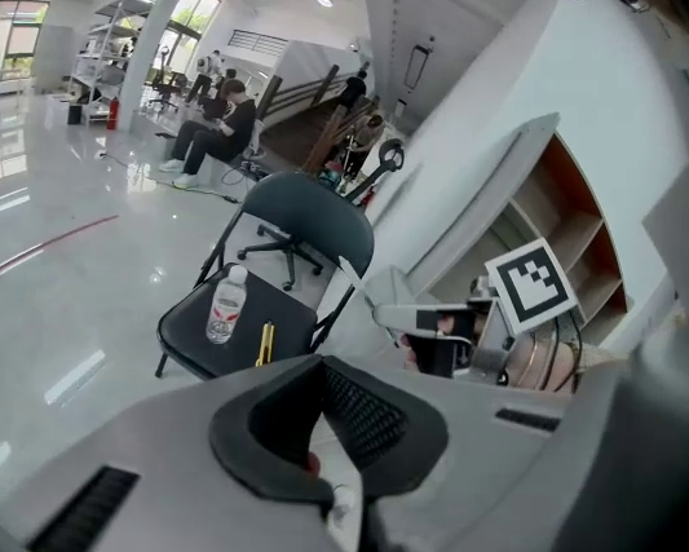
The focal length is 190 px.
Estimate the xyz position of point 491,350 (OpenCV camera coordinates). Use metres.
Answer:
(0.125, 0.064, 0.143)

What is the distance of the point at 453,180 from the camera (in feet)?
1.628

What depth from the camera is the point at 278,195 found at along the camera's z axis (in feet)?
1.720

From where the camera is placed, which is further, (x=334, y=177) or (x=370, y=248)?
(x=334, y=177)

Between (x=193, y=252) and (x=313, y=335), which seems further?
(x=193, y=252)

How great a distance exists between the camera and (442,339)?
0.579ft

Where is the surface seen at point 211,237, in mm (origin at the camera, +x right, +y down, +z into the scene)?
(-934, -268, 1169)

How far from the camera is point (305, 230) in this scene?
1.850 ft

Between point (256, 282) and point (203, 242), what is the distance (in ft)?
2.671

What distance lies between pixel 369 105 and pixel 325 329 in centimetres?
525.0

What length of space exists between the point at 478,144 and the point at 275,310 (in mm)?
826

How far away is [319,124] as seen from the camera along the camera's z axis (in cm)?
368.3

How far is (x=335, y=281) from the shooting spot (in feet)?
4.443

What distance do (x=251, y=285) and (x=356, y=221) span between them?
408 millimetres

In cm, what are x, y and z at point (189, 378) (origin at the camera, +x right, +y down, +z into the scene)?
(-55.7, 39.1, 54.6)

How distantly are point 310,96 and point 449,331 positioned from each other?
5605 mm

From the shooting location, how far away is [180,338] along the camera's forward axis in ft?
1.149

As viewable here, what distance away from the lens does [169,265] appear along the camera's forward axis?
0.826m

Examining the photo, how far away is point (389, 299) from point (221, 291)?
0.376 meters

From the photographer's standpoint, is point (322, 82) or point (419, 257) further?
point (322, 82)

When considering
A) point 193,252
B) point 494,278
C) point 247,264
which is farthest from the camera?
point 247,264

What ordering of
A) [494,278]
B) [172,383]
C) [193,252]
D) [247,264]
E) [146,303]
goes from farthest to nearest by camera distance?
[247,264] > [193,252] > [146,303] > [172,383] > [494,278]

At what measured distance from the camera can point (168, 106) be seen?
169.3cm
